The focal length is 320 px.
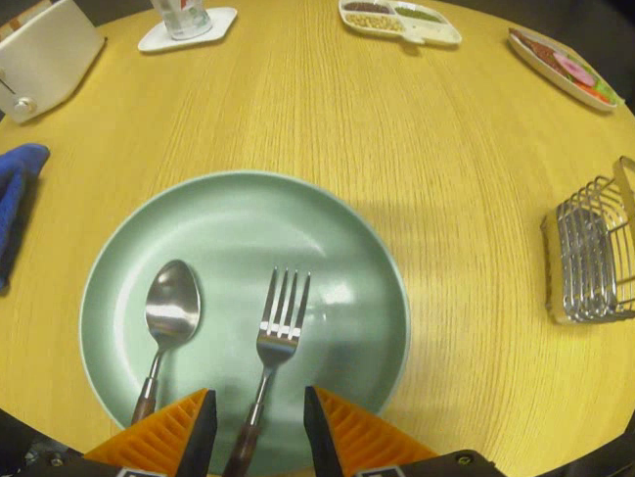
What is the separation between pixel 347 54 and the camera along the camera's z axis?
1.017ft

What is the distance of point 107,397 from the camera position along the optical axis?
5.81 inches

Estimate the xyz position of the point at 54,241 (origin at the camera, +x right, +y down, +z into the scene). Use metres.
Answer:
(-0.239, -0.003, 0.223)

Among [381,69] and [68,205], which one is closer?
[68,205]

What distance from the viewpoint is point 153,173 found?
0.796 ft

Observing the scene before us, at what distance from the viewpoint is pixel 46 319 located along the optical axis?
194mm

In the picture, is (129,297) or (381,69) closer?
(129,297)

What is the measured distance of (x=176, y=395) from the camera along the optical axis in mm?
168

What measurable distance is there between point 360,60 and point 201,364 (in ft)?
1.20

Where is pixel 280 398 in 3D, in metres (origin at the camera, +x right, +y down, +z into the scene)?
(-0.019, 0.107, 0.166)

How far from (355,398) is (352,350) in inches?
1.27

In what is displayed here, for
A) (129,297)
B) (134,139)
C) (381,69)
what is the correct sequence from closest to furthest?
1. (129,297)
2. (134,139)
3. (381,69)

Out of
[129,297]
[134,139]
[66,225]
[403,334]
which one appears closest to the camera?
[403,334]

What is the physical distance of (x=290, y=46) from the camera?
1.045 ft

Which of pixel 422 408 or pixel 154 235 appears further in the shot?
pixel 154 235

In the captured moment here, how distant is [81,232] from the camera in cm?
22.5

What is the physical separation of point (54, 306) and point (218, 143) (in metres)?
0.22

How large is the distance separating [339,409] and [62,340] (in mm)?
230

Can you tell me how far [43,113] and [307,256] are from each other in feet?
1.47

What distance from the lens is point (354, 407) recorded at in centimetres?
11.8

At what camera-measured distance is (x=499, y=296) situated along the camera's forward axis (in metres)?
0.20

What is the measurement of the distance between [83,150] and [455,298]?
376 millimetres

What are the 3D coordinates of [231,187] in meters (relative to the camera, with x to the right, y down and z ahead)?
(-0.056, -0.039, 0.205)
